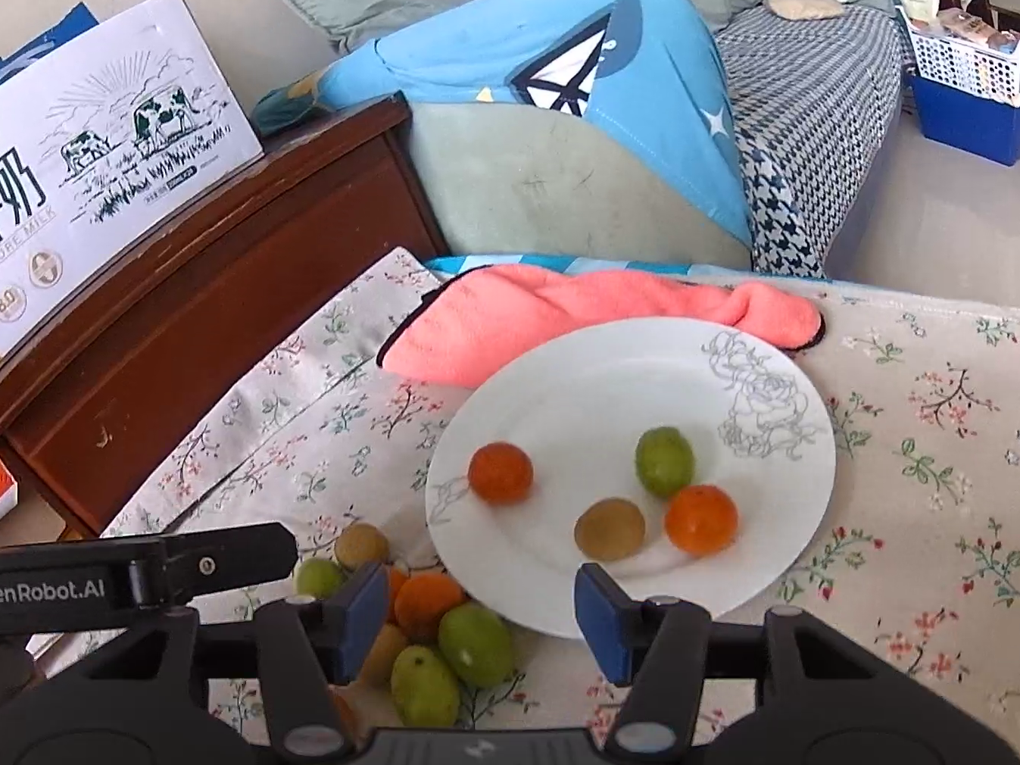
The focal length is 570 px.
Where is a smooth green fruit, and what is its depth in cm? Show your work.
Position in the image: (475, 641)
Edge pixels: (450, 664), (505, 625)
Size in pixels = sqrt((505 - 450)^2 + (664 - 625)^2) = 67 px
Actual size: about 2.7 cm
Distance = focal length * actual size / size in pixels = 570 * 2.7 / 67 = 23.0 cm
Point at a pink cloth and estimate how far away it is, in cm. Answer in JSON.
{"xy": [496, 313], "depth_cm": 37.9}
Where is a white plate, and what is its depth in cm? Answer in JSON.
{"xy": [576, 402], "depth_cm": 31.5}
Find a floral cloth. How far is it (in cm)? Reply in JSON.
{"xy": [950, 553], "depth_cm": 17.5}
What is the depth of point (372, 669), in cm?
22.5
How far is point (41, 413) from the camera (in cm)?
33.3
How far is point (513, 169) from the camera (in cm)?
45.5
